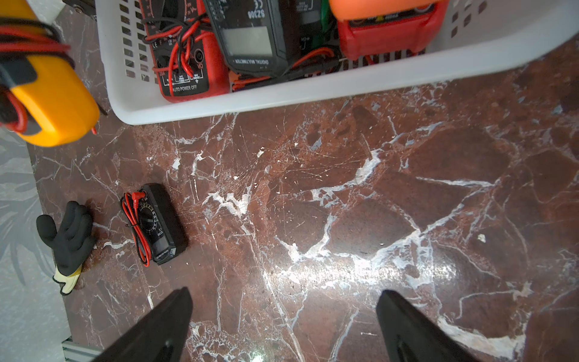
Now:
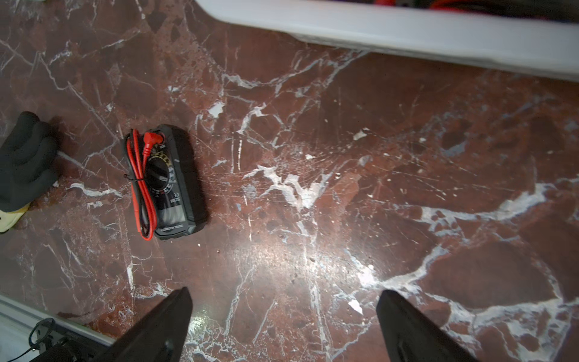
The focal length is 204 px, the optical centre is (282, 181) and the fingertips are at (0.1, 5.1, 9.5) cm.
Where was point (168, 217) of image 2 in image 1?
[159, 246]
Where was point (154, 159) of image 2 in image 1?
[143, 209]
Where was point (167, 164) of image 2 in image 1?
[151, 210]
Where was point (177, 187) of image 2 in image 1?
[159, 224]
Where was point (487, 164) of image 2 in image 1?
[338, 148]
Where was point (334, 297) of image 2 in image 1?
[279, 276]
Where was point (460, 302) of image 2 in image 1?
[357, 253]
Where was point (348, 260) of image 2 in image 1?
[279, 244]
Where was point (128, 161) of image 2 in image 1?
[125, 215]
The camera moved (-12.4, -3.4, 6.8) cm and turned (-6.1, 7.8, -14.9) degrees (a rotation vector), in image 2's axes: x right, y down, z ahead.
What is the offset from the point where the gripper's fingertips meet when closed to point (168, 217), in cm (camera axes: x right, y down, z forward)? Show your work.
In image 1: (159, 246)
Lens distortion: small
With the camera's turn undone = (159, 246) rotated by (6.1, -7.8, 14.9) degrees = (110, 188)
Shift in x = 110 - 168 = -58 px
Pixels from centre = 110 - 282 = -172 px
Depth = (focal length × move right - pixels from centre × move ahead) / shift = (204 × (-12.4) - (-172) × 6.8) / (-58) = (-2529.6 - (-1169.6)) / (-58) = -1360 / (-58) = 23.4 cm
Right of the camera ≈ -13.1 cm
Down from the camera ≈ 3.8 cm
Offset = (right, down, depth) - fingertips = (-13.1, 3.8, 23.4) - (0.1, 5.1, 9.5) = (-13.2, -1.3, 13.9) cm
Would the fingertips close on that exact spot? no
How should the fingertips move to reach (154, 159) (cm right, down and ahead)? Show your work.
In image 1: (143, 209)
Lens distortion: small
With the camera's turn undone = (143, 209) rotated by (6.1, -7.8, 14.9) degrees = (98, 145)
Shift in x = 98 - 154 = -56 px
Pixels from centre = 98 - 282 = -184 px
Depth = (focal length × move right - pixels from centre × move ahead) / shift = (204 × (-12.4) - (-184) × 6.8) / (-56) = (-2529.6 - (-1251.2)) / (-56) = -1278.4 / (-56) = 22.8 cm
Right of the camera = (x - centre x) × depth / focal length = (154 - 282) × 22.8 / 204 = -14.3 cm
Down from the camera = (y - centre y) × depth / focal length = (159 - 181) × 22.8 / 204 = -2.5 cm
Offset = (right, down, depth) - fingertips = (-14.3, -2.5, 22.8) - (0.1, 5.1, 9.5) = (-14.4, -7.6, 13.3) cm
Would the fingertips close on that exact spot? no
